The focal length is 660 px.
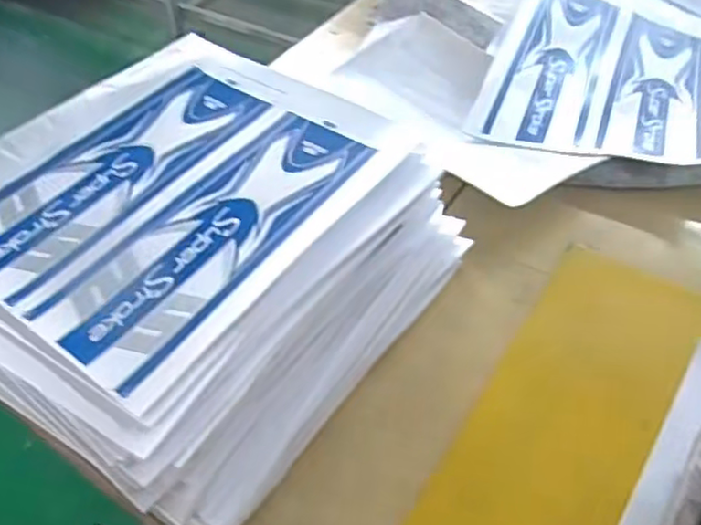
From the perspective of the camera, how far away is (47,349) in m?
0.386

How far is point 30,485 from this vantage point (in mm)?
1454

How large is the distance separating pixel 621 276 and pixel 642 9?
398 mm

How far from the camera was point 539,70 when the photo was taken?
737mm

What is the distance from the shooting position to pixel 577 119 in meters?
0.691

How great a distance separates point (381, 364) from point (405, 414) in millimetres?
47

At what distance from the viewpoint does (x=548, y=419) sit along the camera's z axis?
48.2cm

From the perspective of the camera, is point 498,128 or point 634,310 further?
point 498,128

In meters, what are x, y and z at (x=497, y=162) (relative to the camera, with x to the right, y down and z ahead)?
(0.139, -0.095, 0.637)

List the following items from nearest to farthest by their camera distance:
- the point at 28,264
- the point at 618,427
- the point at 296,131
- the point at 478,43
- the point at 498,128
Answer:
the point at 28,264
the point at 618,427
the point at 296,131
the point at 498,128
the point at 478,43

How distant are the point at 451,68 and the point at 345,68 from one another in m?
0.129

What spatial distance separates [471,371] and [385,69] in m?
0.420

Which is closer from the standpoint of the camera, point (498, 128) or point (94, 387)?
point (94, 387)

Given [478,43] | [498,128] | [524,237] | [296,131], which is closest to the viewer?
[296,131]

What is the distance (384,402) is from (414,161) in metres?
0.182

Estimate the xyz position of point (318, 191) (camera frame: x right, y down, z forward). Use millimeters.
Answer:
(-24, -52, 483)

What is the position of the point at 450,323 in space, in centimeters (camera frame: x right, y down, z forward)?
(8.1, 5.0, 54.3)

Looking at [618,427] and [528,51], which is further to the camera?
[528,51]

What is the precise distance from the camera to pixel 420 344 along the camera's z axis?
52.7 cm

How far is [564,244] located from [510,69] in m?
0.227

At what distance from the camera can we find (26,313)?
402 mm

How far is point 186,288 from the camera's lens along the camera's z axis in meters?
0.421

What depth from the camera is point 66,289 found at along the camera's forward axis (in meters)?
0.419
